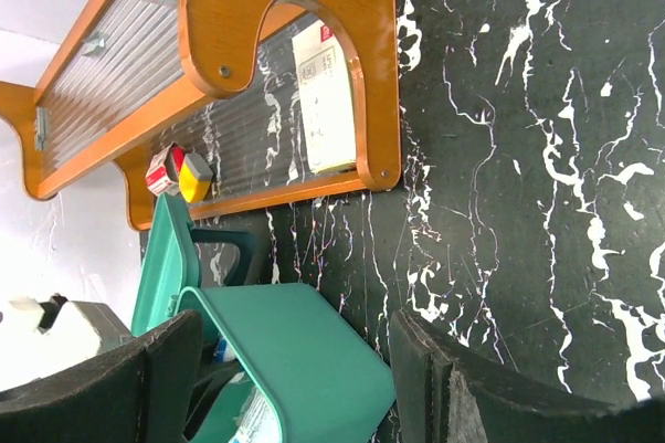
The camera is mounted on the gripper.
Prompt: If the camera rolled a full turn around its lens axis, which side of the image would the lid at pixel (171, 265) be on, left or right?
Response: Left

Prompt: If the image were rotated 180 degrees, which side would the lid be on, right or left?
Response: Right

